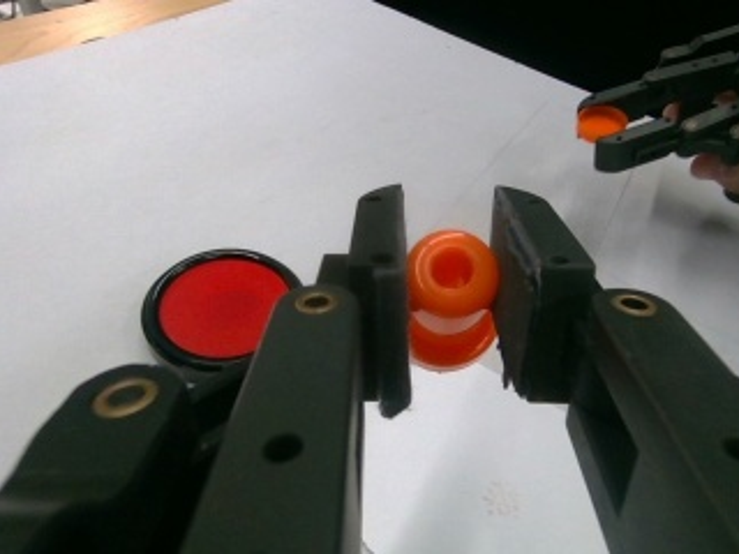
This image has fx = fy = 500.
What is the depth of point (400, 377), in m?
0.086
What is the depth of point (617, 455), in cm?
7.3
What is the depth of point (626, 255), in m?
0.320
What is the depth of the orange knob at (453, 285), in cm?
10.6
